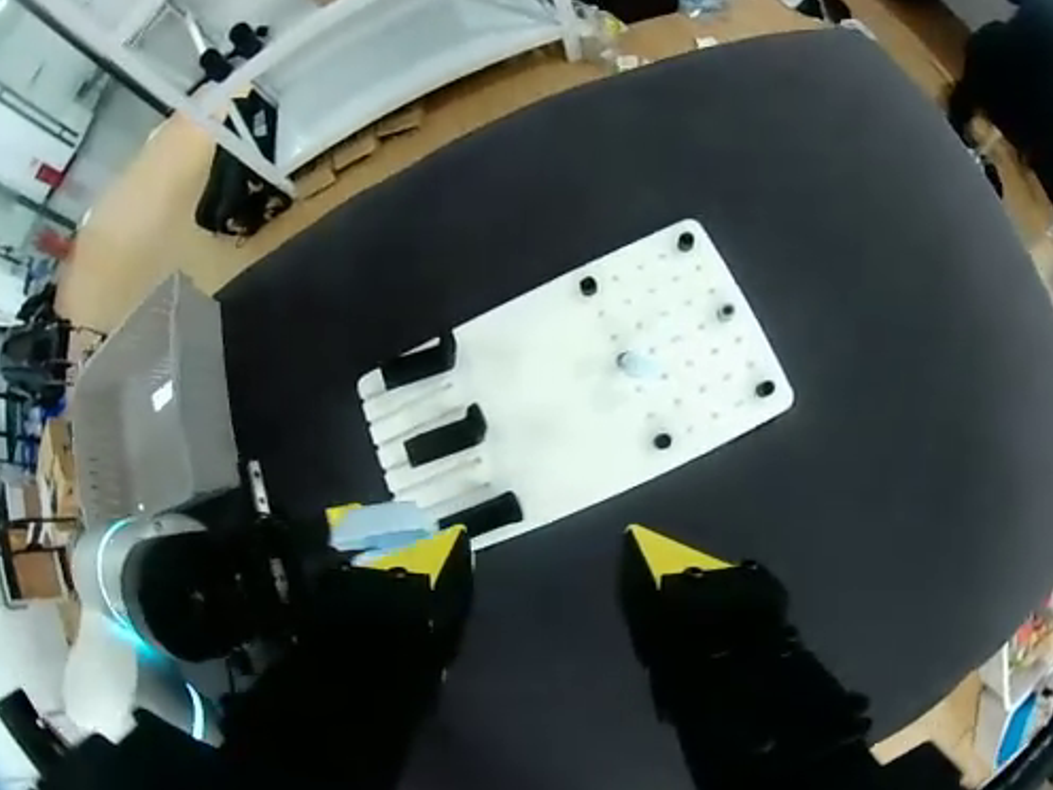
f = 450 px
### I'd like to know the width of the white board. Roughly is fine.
16 cm

